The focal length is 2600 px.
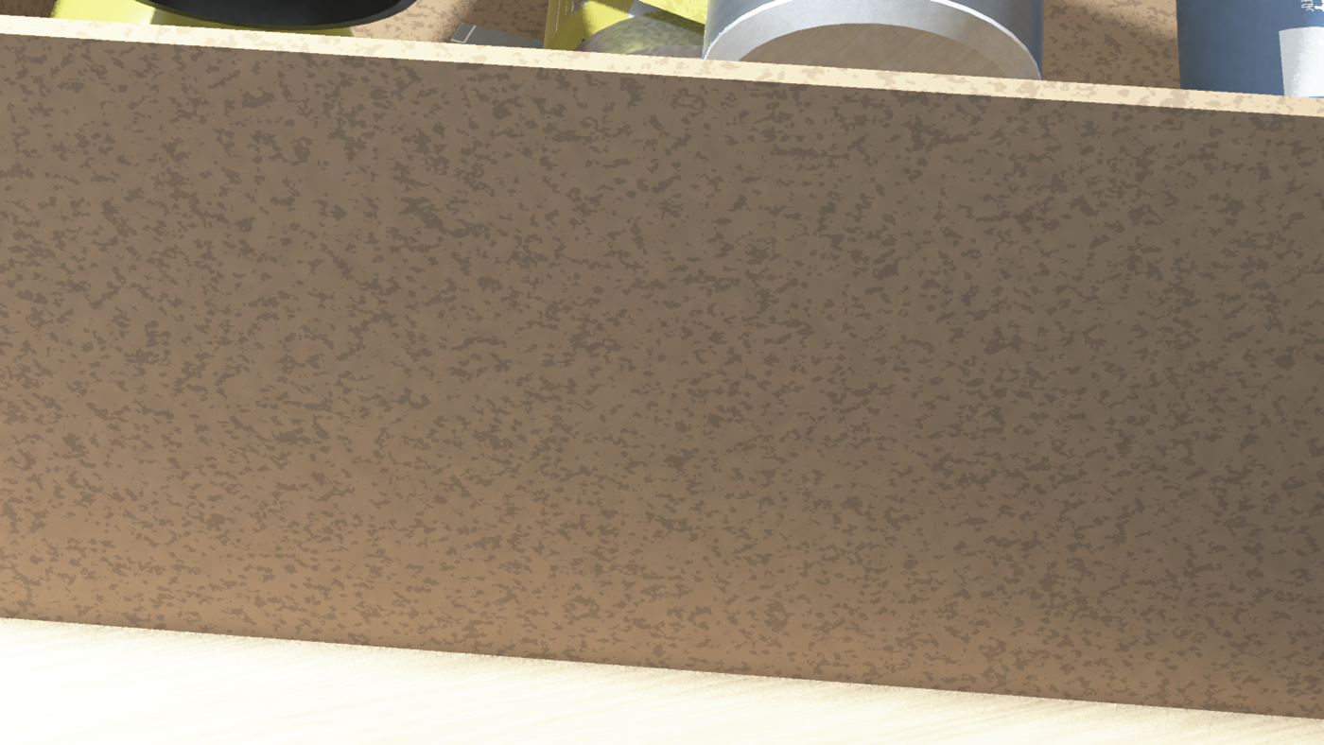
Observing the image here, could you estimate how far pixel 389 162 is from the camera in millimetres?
470

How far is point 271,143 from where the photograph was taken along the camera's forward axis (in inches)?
18.48

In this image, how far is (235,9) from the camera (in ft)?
1.972

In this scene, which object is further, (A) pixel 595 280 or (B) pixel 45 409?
(B) pixel 45 409

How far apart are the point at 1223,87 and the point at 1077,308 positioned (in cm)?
10.3

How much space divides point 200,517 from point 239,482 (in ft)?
0.052

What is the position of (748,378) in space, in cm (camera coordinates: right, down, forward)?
(1.7, 0.1, 50.3)

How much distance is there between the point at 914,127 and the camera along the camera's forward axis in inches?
17.83

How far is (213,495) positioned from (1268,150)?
22.9 cm

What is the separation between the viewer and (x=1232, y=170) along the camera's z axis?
17.85 inches

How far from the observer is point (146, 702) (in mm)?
566

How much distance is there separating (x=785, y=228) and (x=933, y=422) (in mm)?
58

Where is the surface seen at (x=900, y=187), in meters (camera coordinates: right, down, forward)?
(0.043, -0.033, 0.463)

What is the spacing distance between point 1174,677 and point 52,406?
0.798 ft

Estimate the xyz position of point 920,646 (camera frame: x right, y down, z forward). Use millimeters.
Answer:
(56, 59, 559)

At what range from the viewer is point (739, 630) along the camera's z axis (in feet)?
1.839

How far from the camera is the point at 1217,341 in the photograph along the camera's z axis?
1.588 ft

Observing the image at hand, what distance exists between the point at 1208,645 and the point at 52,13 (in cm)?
30.8

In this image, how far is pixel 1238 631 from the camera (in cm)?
54.5
